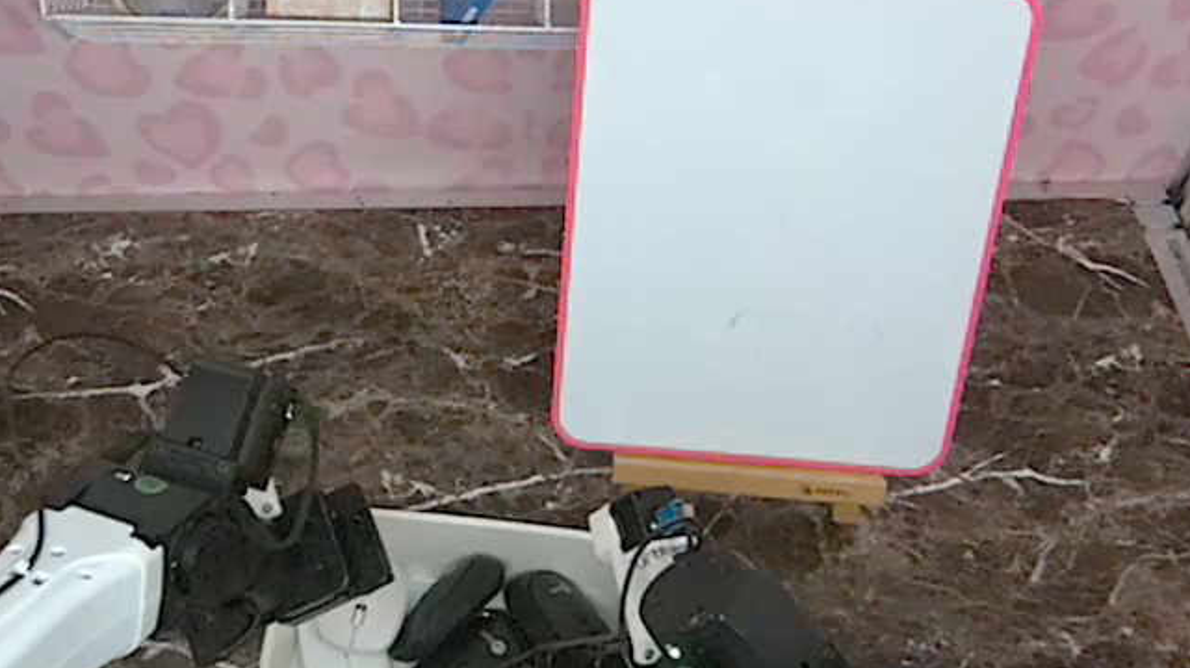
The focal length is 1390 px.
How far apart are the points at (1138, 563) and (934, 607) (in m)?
0.16
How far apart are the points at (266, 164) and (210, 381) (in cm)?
56.1
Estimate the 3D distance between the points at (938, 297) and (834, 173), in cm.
11.4
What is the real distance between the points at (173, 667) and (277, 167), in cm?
48.1
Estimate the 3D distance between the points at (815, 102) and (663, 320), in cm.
17.9
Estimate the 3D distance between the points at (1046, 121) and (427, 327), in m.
0.57
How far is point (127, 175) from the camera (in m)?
1.26
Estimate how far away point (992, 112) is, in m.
0.87
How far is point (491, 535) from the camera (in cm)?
95.4
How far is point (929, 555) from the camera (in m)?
1.00
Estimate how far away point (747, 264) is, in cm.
93.6
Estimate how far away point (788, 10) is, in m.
0.86
